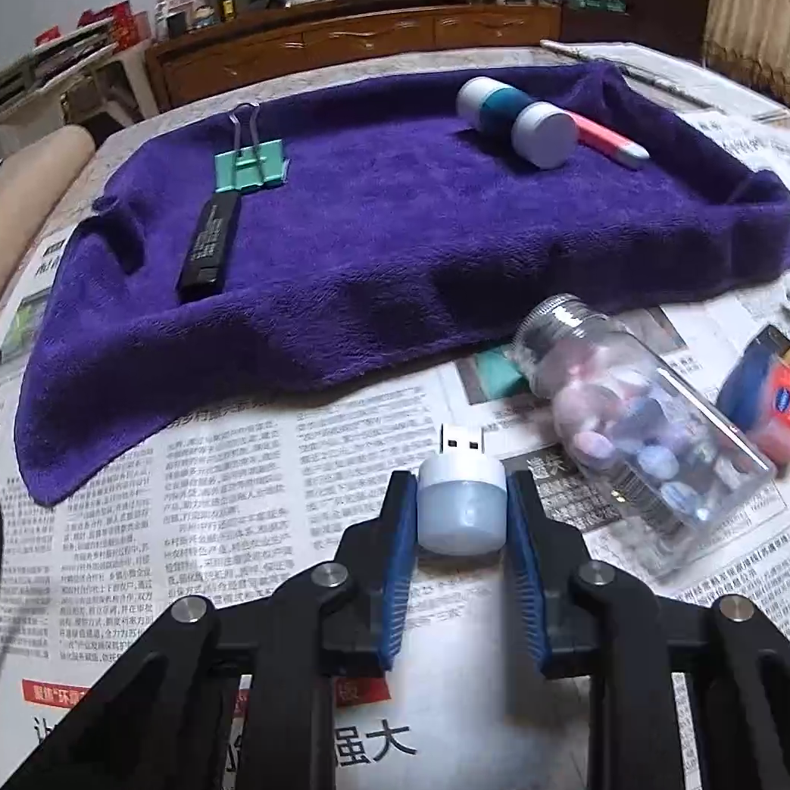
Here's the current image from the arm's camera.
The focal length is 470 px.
To get rid of the green binder clip with a single half-width crop, which side should I cut away, left or right?
left
If the arm must stay on the far side of the teal-and-white bottle located at x=517, y=119 from the green binder clip, which side of the teal-and-white bottle located at x=517, y=119 should it be on, left or right?
right
